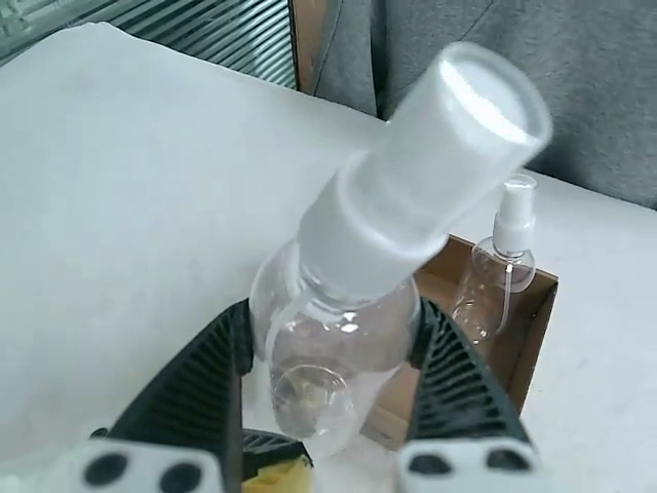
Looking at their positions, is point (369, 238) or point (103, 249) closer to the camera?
point (369, 238)

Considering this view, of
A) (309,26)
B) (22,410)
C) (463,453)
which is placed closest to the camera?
(463,453)

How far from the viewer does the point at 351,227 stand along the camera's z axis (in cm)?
8.8

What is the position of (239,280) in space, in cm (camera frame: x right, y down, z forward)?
(-8.3, 2.9, 39.0)

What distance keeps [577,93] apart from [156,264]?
38.8cm

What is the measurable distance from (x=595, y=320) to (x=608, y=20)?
0.225 m

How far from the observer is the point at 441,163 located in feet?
0.239

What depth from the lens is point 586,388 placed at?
12.90 inches

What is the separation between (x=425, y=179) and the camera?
0.077 metres

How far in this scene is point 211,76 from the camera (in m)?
0.584

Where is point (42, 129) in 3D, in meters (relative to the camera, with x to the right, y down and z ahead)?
(-0.331, -0.131, 0.520)

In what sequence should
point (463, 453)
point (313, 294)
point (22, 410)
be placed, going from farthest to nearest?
point (22, 410) > point (313, 294) > point (463, 453)

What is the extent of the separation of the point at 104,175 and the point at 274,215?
0.186 meters

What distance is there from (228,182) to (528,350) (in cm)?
31.3

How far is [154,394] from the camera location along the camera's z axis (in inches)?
3.51

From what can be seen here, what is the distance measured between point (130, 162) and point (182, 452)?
46.8cm

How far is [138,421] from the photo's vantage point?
8.2 cm

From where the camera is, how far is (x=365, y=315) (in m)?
0.109

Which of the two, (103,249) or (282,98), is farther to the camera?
(282,98)

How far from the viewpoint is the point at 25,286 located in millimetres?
388

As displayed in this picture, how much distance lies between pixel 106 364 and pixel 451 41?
1.310 ft

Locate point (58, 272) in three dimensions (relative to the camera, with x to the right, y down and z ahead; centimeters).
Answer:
(-23.9, 2.2, 39.6)
